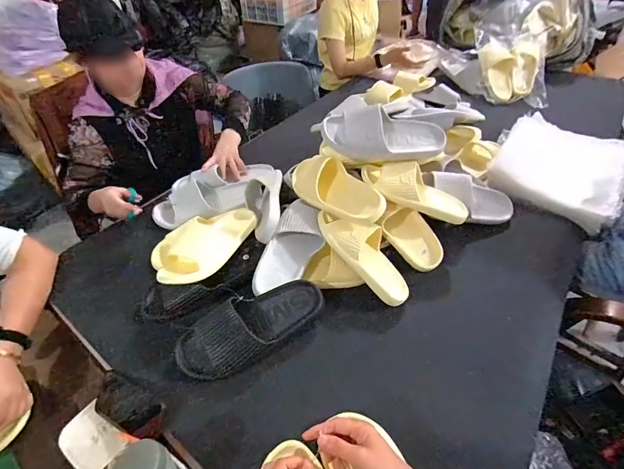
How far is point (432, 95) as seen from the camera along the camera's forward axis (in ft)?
3.907

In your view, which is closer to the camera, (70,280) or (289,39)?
(70,280)

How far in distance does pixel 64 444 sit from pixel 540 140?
1.402 meters

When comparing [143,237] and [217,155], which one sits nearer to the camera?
[143,237]

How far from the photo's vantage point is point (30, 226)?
6.208 ft

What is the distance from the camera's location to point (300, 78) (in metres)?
1.649

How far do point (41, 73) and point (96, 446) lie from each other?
1935 mm

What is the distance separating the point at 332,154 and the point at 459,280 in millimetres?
393

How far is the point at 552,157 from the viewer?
3.452 ft

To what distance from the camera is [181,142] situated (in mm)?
1171

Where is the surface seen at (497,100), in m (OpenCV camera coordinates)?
(0.690, -0.500, 1.270)

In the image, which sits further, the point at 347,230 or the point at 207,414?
the point at 347,230

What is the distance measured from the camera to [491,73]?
1.262 m

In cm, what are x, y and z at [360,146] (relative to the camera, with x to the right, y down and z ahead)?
(10.2, -18.4, 71.5)

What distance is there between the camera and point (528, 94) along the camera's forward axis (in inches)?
49.10

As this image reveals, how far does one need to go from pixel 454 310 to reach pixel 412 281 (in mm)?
102

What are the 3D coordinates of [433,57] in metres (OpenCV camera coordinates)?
(0.502, -0.727, 1.401)

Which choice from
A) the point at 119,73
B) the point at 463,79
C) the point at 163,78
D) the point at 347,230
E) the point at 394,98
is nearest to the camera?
the point at 347,230

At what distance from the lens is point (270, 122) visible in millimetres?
1796

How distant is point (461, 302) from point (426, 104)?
0.753m

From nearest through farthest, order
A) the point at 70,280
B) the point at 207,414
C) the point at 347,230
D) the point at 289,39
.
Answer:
the point at 207,414
the point at 347,230
the point at 70,280
the point at 289,39

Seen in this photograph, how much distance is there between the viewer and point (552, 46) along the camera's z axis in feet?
4.514

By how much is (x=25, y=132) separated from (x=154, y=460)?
6.816 ft
